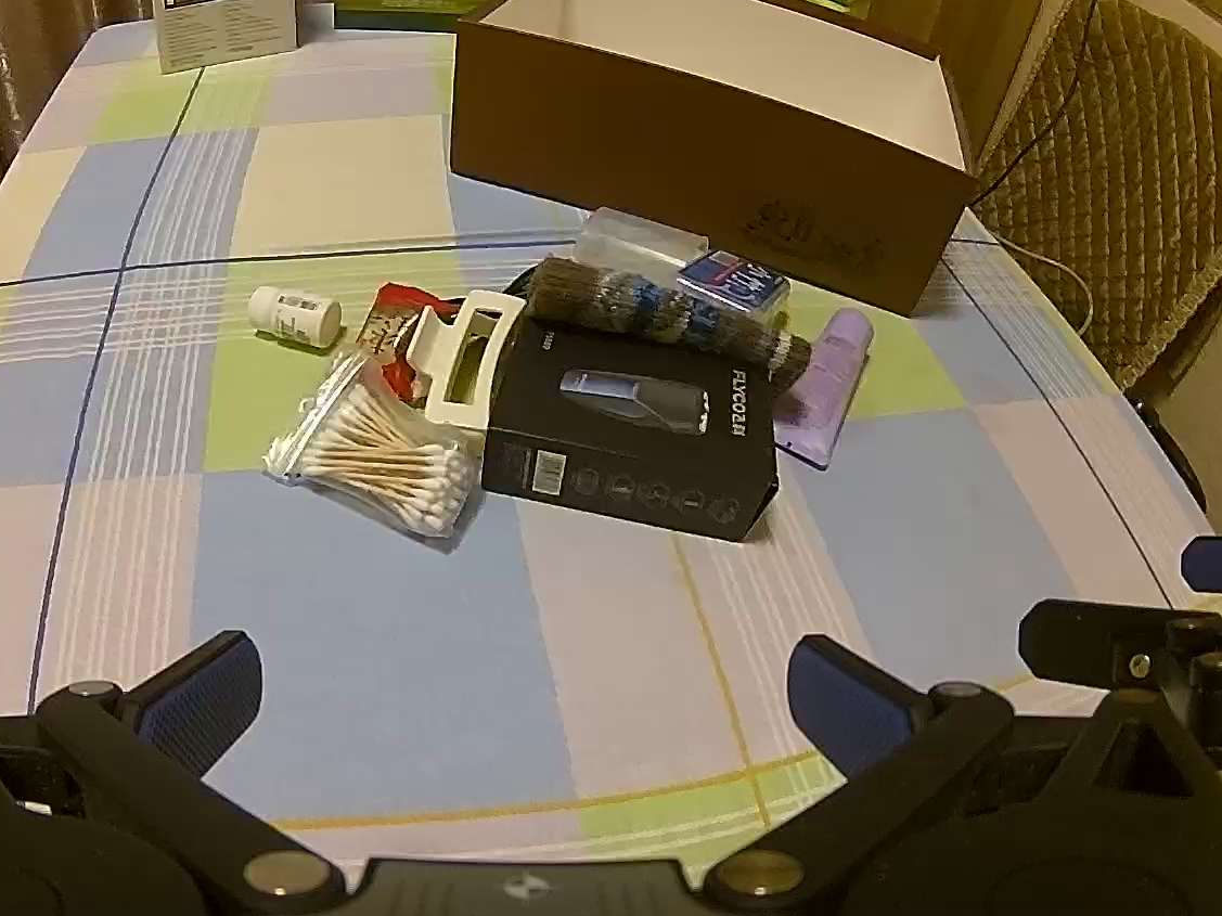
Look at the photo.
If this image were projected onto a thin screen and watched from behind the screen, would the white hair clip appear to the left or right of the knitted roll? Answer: right
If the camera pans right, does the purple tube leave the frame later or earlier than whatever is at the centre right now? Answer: later
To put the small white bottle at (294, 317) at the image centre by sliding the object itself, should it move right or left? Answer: right
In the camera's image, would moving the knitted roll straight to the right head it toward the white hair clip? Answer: no
